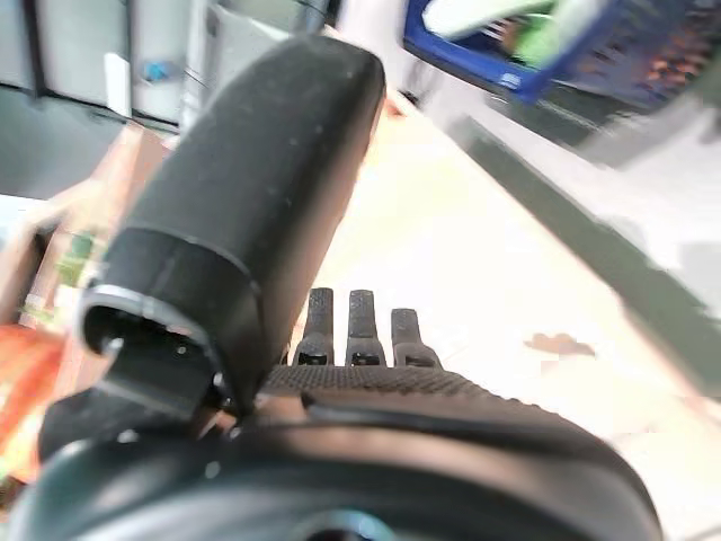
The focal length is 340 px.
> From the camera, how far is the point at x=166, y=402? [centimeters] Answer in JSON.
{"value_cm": 4.7}
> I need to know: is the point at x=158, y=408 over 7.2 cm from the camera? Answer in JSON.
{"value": false}
